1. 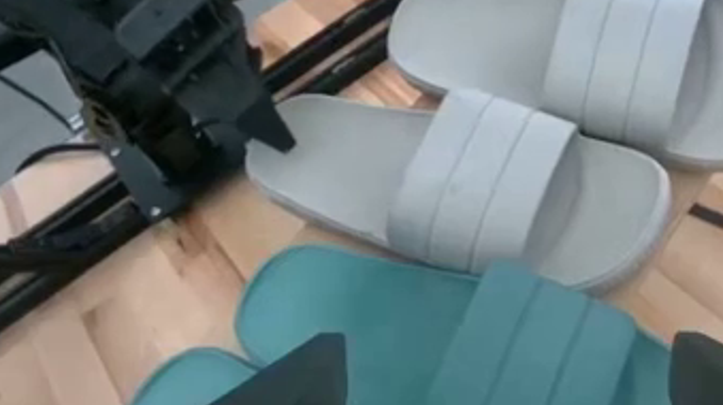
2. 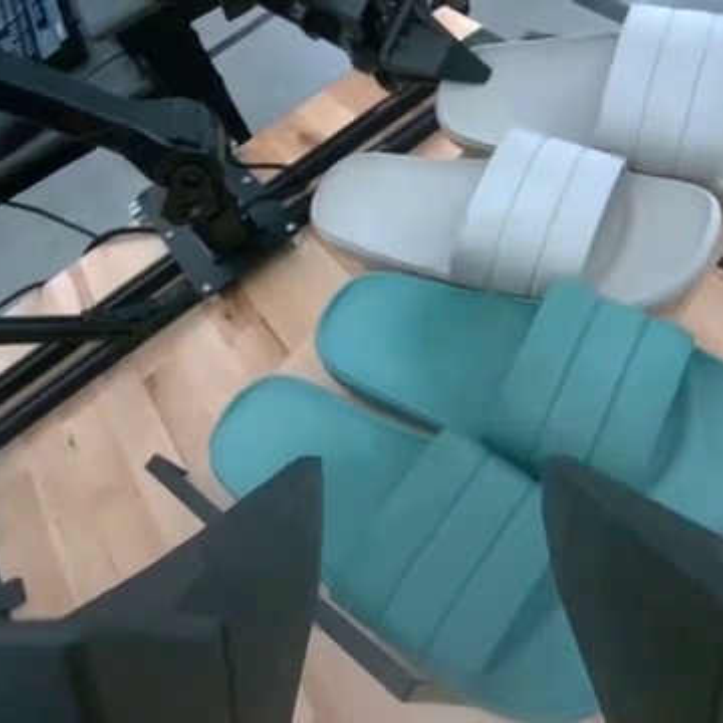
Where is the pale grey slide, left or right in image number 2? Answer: Right.
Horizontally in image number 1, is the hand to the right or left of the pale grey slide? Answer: Left.
